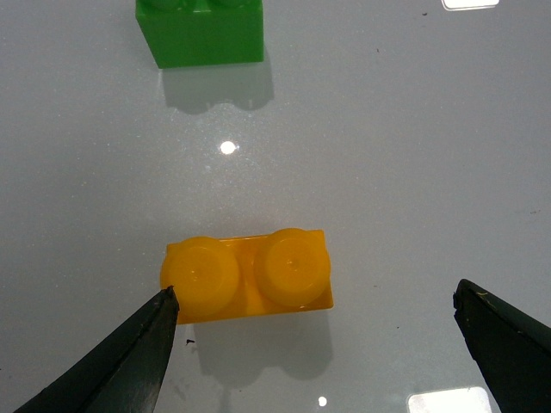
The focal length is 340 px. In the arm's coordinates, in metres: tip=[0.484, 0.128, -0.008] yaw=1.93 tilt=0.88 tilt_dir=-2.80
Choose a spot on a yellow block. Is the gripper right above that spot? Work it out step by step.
Yellow block: at (248, 275)
Going straight down, the gripper lands at: (300, 289)
Offset right in the picture ≈ -0.017 m
Offset up in the picture ≈ 0.005 m
Picture right, in the arm's axes = (cos(yaw), sin(yaw)) = (cos(1.93), sin(1.93)) = (-0.352, 0.936)
Picture up, in the arm's axes = (-sin(yaw), cos(yaw)) = (-0.936, -0.352)
Move = offset right * picture right + offset up * picture up = -0.017 * (-0.352, 0.936) + 0.005 * (-0.936, -0.352) = (0.001, -0.018) m
Target = tip + move = (0.484, 0.128) + (0.001, -0.018) = (0.485, 0.110) m
Length of the move = sqrt(0.001^2 + (-0.018)^2) = 0.018 m
Lined up (within 0.02 m)? 0.018 < 0.02, so yes
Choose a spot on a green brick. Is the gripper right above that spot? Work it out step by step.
Green brick: at (200, 33)
Going straight down, the gripper lands at: (300, 289)
Offset right in the picture ≈ -0.049 m
Offset up in the picture ≈ 0.136 m
Picture right, in the arm's axes = (cos(yaw), sin(yaw)) = (cos(1.93), sin(1.93)) = (-0.352, 0.936)
Picture up, in the arm's axes = (-sin(yaw), cos(yaw)) = (-0.936, -0.352)
Move = offset right * picture right + offset up * picture up = -0.049 * (-0.352, 0.936) + 0.136 * (-0.936, -0.352) = (-0.110, -0.094) m
Target = tip + move = (0.484, 0.128) + (-0.110, -0.094) = (0.374, 0.034) m
Length of the move = sqrt((-0.110)^2 + (-0.094)^2) = 0.145 m
Lined up (within 0.02 m)? 0.145 >= 0.02, so no
